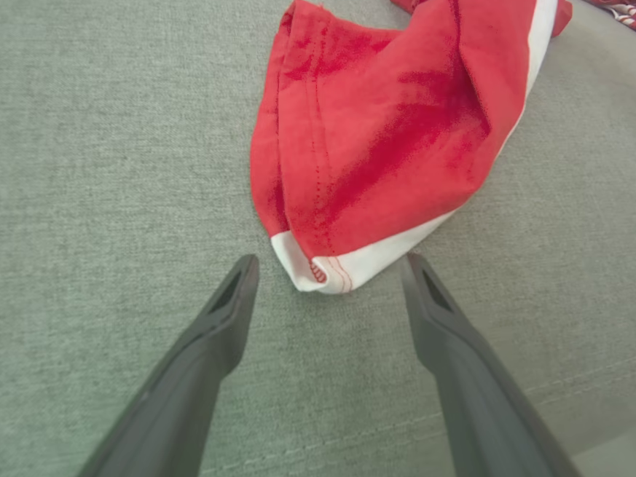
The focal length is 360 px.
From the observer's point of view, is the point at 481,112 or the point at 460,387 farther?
the point at 481,112

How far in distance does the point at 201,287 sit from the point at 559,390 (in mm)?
148

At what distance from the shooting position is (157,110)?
0.15 m

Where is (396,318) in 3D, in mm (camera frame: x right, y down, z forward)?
(31, 31, 134)

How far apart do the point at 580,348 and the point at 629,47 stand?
33.1cm

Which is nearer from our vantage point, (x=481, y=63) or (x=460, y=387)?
(x=460, y=387)

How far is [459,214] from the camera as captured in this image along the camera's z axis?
15.8 cm

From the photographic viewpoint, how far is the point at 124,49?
6.54 inches

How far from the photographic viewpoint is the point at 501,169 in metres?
0.18

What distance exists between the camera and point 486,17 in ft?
0.55

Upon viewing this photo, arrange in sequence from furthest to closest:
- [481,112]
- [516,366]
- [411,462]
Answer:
[481,112], [516,366], [411,462]

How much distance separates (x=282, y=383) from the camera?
0.12 metres

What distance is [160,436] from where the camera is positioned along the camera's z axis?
0.193ft

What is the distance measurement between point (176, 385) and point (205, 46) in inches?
6.67

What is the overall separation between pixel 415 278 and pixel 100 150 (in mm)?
124

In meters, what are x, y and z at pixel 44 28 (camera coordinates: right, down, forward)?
(-0.127, -0.098, 0.165)

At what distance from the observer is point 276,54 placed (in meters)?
0.18

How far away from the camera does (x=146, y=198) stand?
13.0 cm

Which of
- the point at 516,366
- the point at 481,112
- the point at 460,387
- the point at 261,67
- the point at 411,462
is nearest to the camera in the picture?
the point at 460,387

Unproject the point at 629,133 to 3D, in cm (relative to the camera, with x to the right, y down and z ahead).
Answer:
(20.3, -6.9, 22.1)

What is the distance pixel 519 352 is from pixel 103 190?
0.567 feet

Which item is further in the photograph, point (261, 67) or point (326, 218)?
point (261, 67)

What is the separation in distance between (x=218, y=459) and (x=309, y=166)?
0.342 feet
